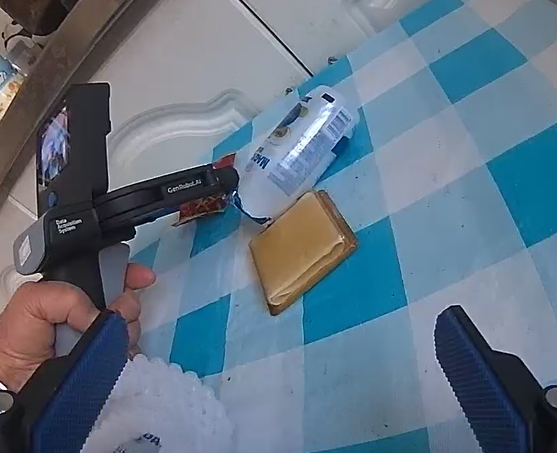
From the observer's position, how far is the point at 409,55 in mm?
288

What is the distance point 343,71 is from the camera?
0.34m

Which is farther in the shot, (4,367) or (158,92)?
(158,92)

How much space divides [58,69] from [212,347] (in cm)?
30.4

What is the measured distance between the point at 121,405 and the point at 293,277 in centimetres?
11.4

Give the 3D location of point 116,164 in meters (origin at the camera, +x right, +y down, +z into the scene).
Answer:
(-0.193, -0.071, 0.467)

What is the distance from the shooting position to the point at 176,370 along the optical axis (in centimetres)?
17.0

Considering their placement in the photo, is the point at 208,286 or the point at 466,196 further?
the point at 208,286

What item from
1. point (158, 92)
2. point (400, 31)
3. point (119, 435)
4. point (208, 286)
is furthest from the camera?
point (158, 92)

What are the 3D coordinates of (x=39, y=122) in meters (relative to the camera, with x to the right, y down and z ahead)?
(-0.270, -0.112, 0.404)

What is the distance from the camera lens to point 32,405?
0.07 meters

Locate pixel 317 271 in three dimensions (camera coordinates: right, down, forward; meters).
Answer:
(0.020, 0.023, 0.218)

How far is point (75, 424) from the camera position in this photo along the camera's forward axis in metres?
0.08

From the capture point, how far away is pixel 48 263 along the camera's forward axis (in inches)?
8.39

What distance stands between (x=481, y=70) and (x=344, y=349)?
18.4 centimetres

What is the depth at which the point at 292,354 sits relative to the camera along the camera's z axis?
0.20m

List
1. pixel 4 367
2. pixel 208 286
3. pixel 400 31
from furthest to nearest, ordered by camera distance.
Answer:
1. pixel 400 31
2. pixel 208 286
3. pixel 4 367

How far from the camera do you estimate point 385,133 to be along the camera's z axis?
0.842 feet

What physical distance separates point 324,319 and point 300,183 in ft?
0.30

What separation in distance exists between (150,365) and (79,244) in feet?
0.31

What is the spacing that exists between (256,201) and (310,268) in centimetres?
5.9

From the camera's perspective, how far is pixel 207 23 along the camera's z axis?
351 mm

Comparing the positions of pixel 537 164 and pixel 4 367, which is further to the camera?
pixel 4 367
